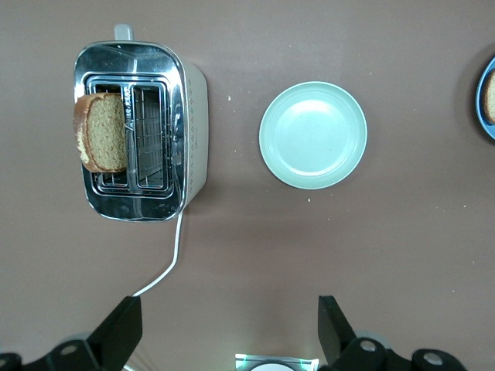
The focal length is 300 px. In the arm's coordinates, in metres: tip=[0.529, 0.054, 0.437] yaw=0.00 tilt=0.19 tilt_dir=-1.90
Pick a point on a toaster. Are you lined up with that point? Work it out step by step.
Toaster: at (162, 89)
Where the gripper would land: (258, 160)
Error right in the picture ≈ -0.118 m
Error up in the picture ≈ 0.127 m
Picture right, in the arm's axes = (cos(yaw), sin(yaw)) = (cos(0.00), sin(0.00)) = (1.000, 0.000)
Picture up, in the arm's axes = (-sin(yaw), cos(yaw)) = (0.000, 1.000)
Move = error right · picture right + error up · picture up = -0.118 · (1.000, 0.000) + 0.127 · (0.000, 1.000) = (-0.118, 0.127) m
Goal = tip + move = (0.529, 0.054) + (-0.118, 0.127) = (0.411, 0.181) m
Distance to move = √((-0.118)² + 0.127²) = 0.173 m
Lined up (within 0.02 m)? 0.173 ≥ 0.02, so no
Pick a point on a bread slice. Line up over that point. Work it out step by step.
Bread slice: at (98, 112)
Where the gripper would land: (258, 160)
Error right in the picture ≈ -0.195 m
Error up in the picture ≈ 0.100 m
Picture right, in the arm's axes = (cos(yaw), sin(yaw)) = (cos(0.00), sin(0.00)) = (1.000, 0.000)
Picture up, in the arm's axes = (-sin(yaw), cos(yaw)) = (0.000, 1.000)
Move = error right · picture right + error up · picture up = -0.195 · (1.000, 0.000) + 0.100 · (0.000, 1.000) = (-0.195, 0.100) m
Goal = tip + move = (0.529, 0.054) + (-0.195, 0.100) = (0.334, 0.154) m
Distance to move = √((-0.195)² + 0.100²) = 0.219 m
Lined up before moving (within 0.02 m)? 0.219 ≥ 0.02, so no
